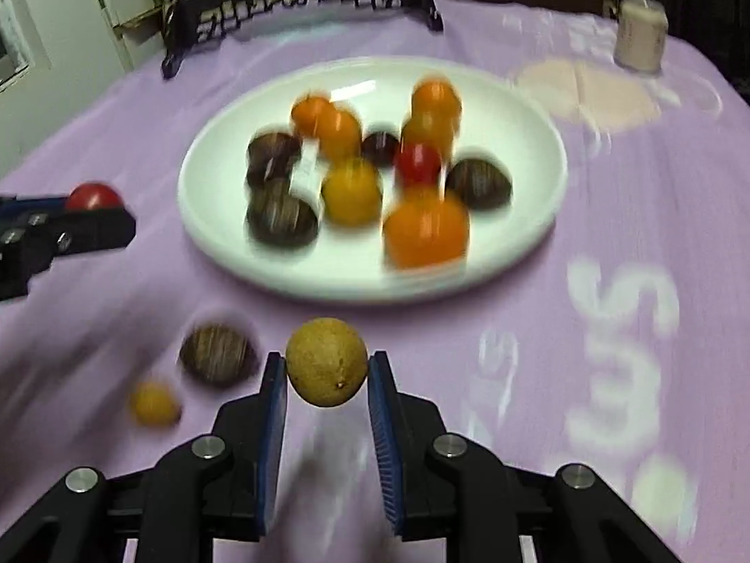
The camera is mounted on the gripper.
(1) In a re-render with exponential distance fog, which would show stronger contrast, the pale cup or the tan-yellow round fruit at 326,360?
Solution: The tan-yellow round fruit.
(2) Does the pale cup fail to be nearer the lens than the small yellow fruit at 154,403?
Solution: Yes.
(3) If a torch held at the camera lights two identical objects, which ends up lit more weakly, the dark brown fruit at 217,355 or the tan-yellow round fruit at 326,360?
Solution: The dark brown fruit.
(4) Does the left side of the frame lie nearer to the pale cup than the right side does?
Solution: No.
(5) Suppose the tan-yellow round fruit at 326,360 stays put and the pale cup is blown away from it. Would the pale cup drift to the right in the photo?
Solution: Yes.
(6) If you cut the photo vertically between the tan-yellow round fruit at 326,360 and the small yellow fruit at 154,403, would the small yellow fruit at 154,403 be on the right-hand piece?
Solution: No.
